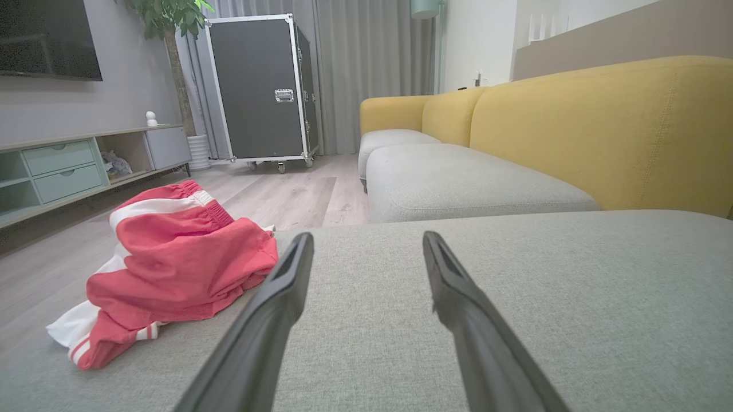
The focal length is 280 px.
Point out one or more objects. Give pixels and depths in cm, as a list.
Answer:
- low cabinet [69, 166]: 154.6 cm
- garment [171, 269]: 23.7 cm
- black wheeled case [257, 86]: 241.8 cm

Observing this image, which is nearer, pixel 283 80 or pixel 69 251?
pixel 69 251

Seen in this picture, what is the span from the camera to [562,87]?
3.005 feet

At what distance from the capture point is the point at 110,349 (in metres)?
0.228

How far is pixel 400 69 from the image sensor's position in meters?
3.491

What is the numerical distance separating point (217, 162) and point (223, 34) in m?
1.562

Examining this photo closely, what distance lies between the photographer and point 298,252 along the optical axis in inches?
3.66

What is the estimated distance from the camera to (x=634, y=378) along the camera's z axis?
0.635ft

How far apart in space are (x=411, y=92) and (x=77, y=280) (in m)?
3.586

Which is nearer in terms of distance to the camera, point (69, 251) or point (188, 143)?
point (69, 251)

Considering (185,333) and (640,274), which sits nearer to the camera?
(185,333)

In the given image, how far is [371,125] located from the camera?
2876 mm

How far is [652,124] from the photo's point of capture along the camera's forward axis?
61.8 centimetres

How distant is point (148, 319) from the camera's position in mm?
254

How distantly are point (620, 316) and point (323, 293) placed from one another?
0.925 feet

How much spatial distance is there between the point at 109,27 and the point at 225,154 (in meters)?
1.644

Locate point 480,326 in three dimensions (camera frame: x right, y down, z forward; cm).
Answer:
(2.7, 2.5, 6.5)

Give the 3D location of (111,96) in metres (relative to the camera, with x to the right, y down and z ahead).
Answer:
(-2.116, -1.018, 2.226)
